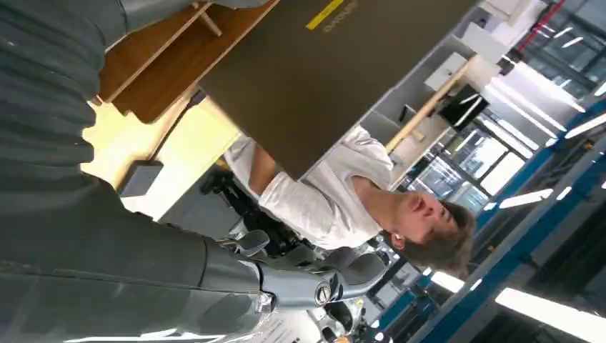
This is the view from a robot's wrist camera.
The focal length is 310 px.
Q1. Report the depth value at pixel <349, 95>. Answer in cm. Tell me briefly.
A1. Pixel <349, 95> sits 31.0 centimeters from the camera.

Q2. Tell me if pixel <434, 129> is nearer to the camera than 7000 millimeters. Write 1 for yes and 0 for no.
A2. 1

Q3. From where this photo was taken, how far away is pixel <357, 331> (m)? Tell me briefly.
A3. Pixel <357, 331> appears at a camera distance of 1.941 meters.

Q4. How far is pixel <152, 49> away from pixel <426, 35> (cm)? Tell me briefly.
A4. As the crow flies, pixel <152, 49> to pixel <426, 35> is 25.3 centimeters.

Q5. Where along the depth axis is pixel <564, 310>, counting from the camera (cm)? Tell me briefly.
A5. In camera coordinates, pixel <564, 310> has a depth of 227.9 centimeters.

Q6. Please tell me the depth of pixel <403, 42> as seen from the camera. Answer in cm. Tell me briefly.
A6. In this image, the depth of pixel <403, 42> is roughly 31.5 centimeters.

